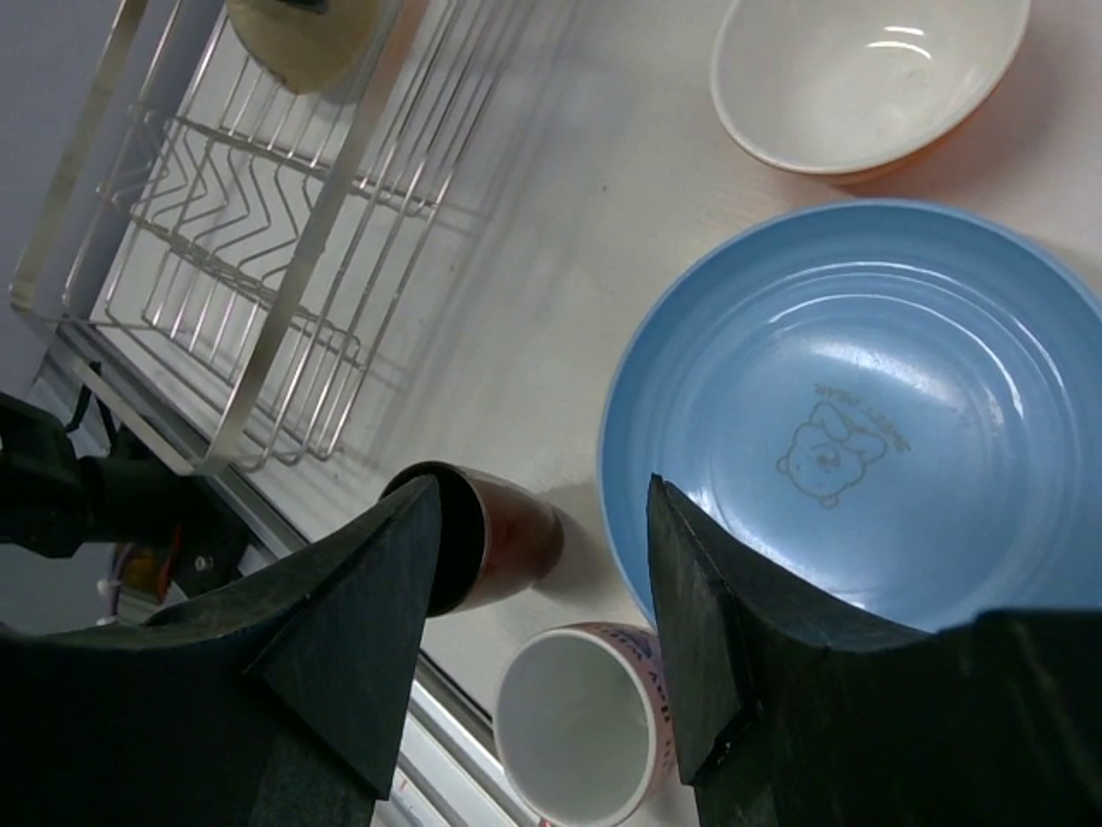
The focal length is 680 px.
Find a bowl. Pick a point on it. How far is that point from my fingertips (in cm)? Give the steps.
Where the fingertips would meet: at (540, 494), depth ≈ 14.9 cm
Bowl: at (835, 90), depth ≈ 32.3 cm
Forward = object depth − fingertip depth = 32.3 − 14.9 = 17.4 cm
Right of the fingertips ≈ 13.6 cm
Down from the fingertips ≈ -17.3 cm
Distance = √(forward² + right² + down²) = √(17.4² + 13.6² + (-17.3)²) = 28.1 cm
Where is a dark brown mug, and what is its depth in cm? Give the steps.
Location: (500, 533)
Edge pixels: (452, 465), (506, 596)
Span in the image = √((506 − 452)² + (596 − 465)²) = 142 px
Physical span ≈ 6.4 cm
Depth = focal length × physical span ÷ span in the image = 680 × 6.4 ÷ 142 = 30.6 cm
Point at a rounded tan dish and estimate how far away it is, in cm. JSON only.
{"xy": [307, 47], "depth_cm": 47.2}
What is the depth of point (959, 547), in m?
0.242
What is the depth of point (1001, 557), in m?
0.232
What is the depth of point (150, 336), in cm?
60.7
